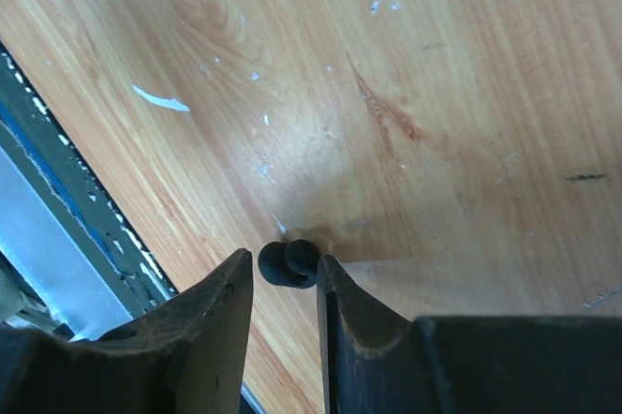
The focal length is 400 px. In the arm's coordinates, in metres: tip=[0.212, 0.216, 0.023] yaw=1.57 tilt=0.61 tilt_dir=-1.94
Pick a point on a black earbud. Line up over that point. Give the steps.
Black earbud: pixel (288, 260)
Going straight down, the gripper lands at: (293, 249)
Error right in the picture ≈ -0.002 m
Error up in the picture ≈ -0.005 m
Picture right, in the arm's axes = (cos(yaw), sin(yaw)) = (cos(1.57), sin(1.57)) = (0.001, 1.000)
Picture up, in the arm's axes = (-sin(yaw), cos(yaw)) = (-1.000, 0.001)
Move = error right · picture right + error up · picture up = -0.002 · (0.001, 1.000) + (-0.005) · (-1.000, 0.001) = (0.005, -0.002) m
New position = tip + move = (0.212, 0.216) + (0.005, -0.002) = (0.217, 0.214) m
Length of the move = √(0.005² + (-0.002)²) = 0.005 m
Already lined up (within 0.02 m)? 0.005 < 0.02, so yes
